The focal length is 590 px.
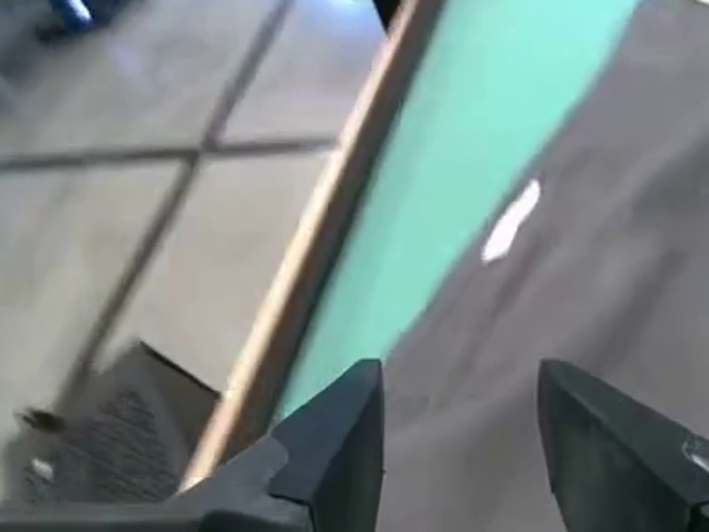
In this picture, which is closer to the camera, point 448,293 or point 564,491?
point 564,491

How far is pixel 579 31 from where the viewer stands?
49.1cm

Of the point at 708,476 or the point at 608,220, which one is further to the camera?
the point at 608,220

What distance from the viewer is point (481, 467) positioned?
313 mm

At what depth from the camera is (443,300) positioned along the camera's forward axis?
39.4 cm

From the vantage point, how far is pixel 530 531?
0.281 meters

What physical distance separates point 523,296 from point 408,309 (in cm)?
8.1

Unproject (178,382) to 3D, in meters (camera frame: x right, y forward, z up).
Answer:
(-0.186, 0.641, -0.125)

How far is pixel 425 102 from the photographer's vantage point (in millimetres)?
531

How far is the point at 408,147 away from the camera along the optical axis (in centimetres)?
50.4

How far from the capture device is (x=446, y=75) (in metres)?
0.540

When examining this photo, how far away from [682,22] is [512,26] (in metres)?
0.150

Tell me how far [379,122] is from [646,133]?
0.229 meters

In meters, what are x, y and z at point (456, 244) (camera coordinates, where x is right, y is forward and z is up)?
(0.074, 0.419, 0.015)

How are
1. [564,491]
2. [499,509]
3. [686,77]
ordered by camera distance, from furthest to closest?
[686,77] → [499,509] → [564,491]

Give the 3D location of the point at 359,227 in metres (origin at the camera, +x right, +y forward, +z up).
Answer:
(0.006, 0.474, 0.030)

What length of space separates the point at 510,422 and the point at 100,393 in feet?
1.738

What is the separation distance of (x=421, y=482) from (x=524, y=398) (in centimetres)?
7.5

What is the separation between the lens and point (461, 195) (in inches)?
17.48

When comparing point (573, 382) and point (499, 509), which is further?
point (499, 509)

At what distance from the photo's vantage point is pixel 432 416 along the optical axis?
345 mm

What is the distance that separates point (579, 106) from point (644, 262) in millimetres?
156

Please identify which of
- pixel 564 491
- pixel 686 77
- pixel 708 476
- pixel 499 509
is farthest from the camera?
pixel 686 77
